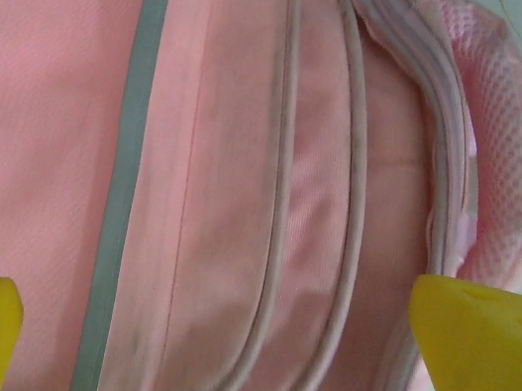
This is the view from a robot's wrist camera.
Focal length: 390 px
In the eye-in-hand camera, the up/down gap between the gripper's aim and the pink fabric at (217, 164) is 0.4 in up.
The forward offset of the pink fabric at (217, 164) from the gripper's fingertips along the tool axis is 1.9 in.
